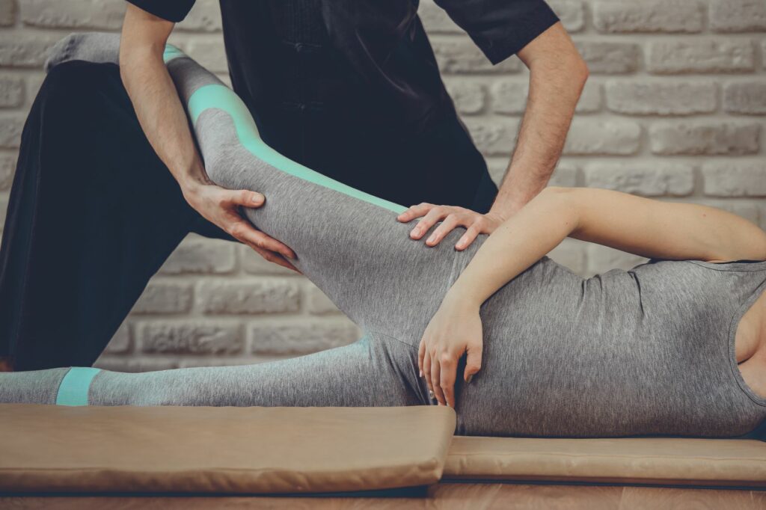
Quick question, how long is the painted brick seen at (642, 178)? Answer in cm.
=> 20
